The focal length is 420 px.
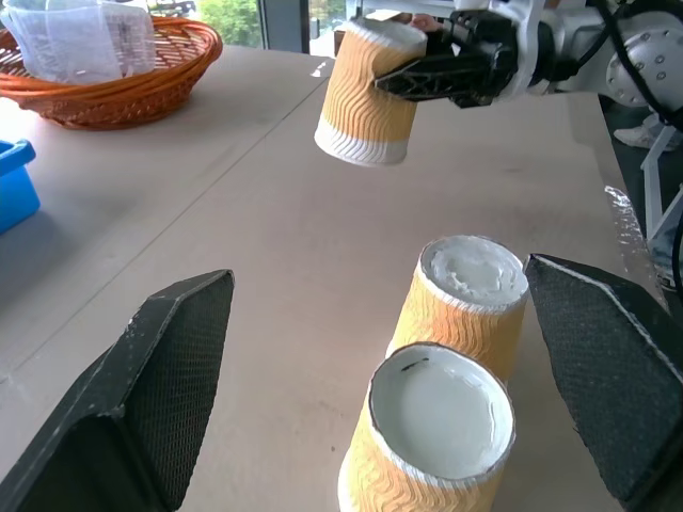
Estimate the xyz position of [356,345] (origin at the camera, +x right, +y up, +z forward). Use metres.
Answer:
(0.009, -0.055, 0.265)

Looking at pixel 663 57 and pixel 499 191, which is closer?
pixel 663 57

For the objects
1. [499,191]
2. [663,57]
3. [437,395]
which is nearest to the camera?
[437,395]

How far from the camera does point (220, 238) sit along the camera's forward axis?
0.348m

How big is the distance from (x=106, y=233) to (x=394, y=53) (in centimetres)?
27.2

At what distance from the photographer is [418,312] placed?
0.202 metres

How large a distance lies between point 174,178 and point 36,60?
214mm

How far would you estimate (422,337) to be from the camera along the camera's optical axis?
0.668 ft

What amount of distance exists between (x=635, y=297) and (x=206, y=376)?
3.07 inches

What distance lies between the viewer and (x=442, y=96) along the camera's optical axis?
0.272 m

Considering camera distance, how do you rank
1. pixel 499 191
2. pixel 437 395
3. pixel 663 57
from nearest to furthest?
pixel 437 395 < pixel 663 57 < pixel 499 191

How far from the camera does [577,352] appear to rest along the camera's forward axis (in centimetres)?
7.9

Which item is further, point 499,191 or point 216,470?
point 499,191

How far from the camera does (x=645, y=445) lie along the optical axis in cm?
6.2

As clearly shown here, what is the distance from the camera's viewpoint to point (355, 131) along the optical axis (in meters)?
0.286

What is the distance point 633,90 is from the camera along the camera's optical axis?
0.941 ft

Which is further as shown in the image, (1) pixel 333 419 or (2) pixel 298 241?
(2) pixel 298 241

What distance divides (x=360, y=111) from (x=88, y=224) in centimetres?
25.6

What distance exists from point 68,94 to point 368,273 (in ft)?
1.151

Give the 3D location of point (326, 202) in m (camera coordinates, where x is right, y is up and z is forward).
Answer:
(-0.014, 0.050, 0.385)

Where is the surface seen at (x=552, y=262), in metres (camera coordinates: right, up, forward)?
(0.046, -0.001, 0.091)

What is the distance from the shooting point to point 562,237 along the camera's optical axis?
34.6 cm

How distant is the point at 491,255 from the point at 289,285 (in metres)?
0.151
